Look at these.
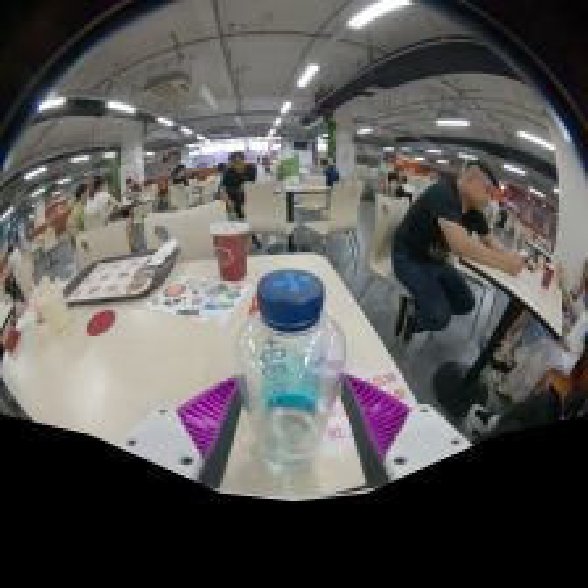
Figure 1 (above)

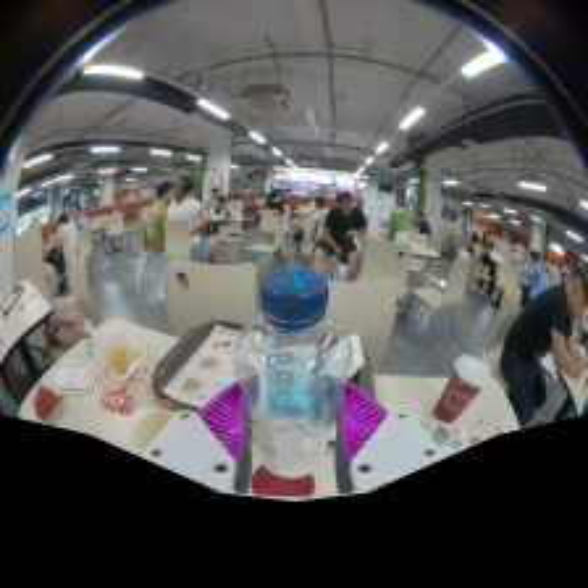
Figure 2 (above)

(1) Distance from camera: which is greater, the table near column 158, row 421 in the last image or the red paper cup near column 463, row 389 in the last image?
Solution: It's the red paper cup.
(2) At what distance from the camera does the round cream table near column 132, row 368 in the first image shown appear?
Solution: Around 11.2 in.
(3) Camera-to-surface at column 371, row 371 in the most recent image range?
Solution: 17.3 in from the camera.
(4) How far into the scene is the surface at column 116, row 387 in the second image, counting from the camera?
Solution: It's about 12.6 in away.
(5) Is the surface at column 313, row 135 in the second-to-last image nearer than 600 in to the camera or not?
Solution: Yes.
